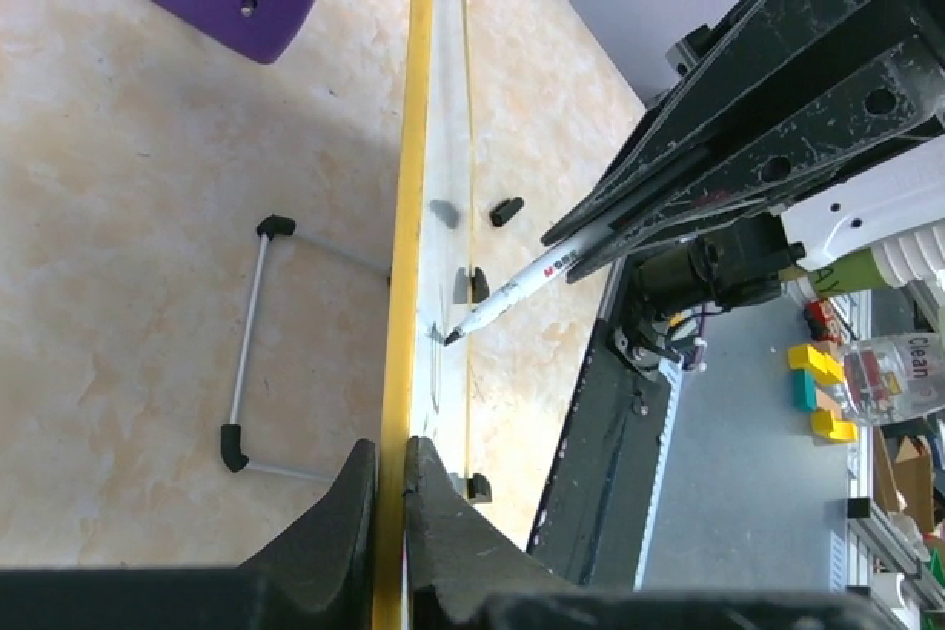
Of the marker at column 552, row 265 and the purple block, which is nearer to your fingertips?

The marker.

